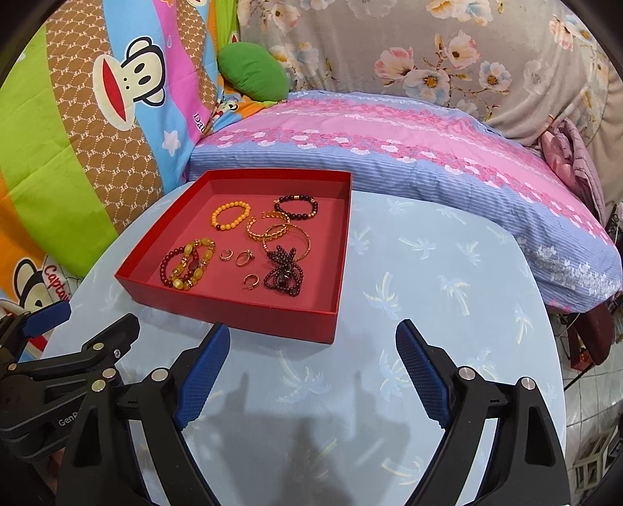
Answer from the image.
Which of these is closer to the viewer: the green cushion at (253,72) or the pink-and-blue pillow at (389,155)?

pink-and-blue pillow

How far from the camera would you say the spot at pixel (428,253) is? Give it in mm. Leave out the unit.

274

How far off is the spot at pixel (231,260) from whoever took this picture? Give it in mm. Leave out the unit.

275

